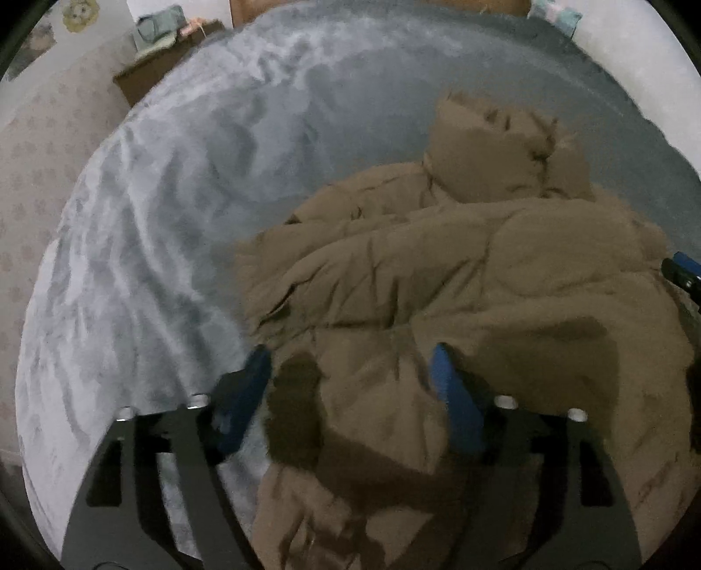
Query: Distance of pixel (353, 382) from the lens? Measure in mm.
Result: Roughly 117 millimetres.
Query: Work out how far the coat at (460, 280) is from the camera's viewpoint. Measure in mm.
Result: Roughly 118 millimetres.
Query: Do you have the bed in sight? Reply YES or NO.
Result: YES.
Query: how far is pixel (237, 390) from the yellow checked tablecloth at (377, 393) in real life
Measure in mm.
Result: Not visible.
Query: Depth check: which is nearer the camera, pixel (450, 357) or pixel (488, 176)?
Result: Pixel (450, 357).
